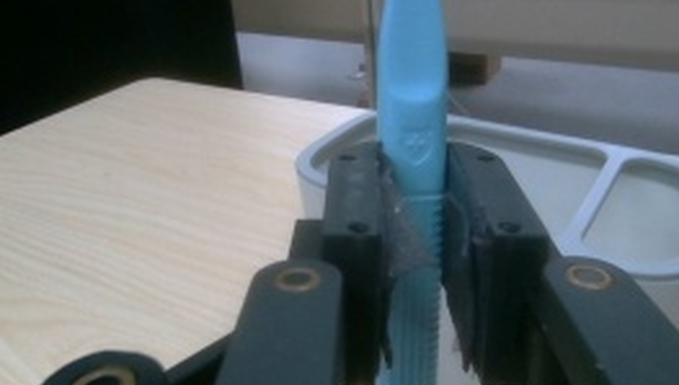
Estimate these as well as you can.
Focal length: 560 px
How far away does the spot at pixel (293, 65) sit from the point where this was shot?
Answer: about 2.65 m
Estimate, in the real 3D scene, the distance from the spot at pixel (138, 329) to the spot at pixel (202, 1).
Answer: about 1.17 m
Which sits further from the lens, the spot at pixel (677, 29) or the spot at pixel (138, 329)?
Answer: the spot at pixel (677, 29)
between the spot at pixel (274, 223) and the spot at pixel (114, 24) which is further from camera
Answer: the spot at pixel (114, 24)
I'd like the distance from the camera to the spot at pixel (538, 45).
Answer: about 1.49 m
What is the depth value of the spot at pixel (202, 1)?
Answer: about 1.33 m
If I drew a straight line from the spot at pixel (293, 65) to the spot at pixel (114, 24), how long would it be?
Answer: about 1.34 m
